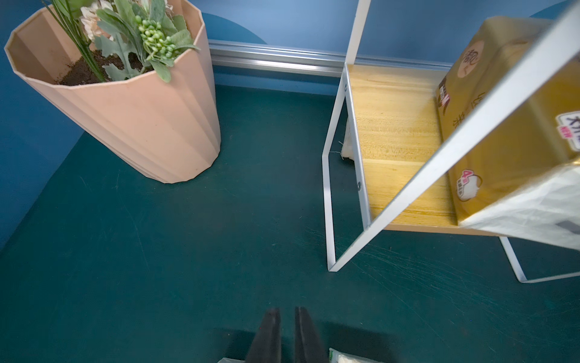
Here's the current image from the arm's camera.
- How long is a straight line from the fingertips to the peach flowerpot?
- Around 0.231 m.
